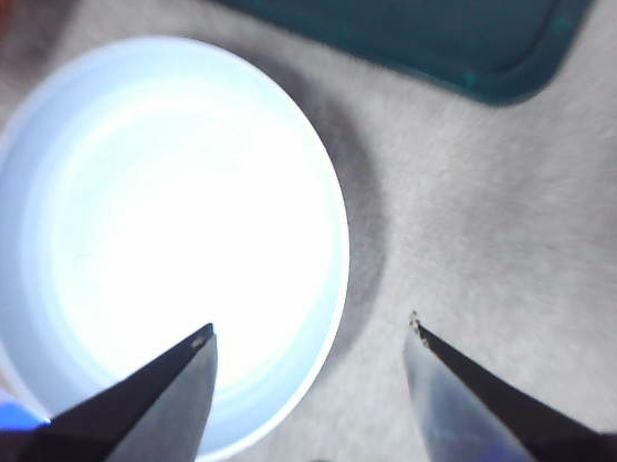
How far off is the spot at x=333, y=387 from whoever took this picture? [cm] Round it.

Somewhere near 23 cm.

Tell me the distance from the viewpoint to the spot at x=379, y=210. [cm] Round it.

23 cm.

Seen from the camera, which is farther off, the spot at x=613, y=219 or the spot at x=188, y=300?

The spot at x=188, y=300 is further away.

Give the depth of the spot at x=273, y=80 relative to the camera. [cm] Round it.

Estimated at 25 cm.

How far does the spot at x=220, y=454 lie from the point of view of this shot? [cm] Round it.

Maybe 21 cm.

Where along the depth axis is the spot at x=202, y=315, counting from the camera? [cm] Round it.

It's about 25 cm away.

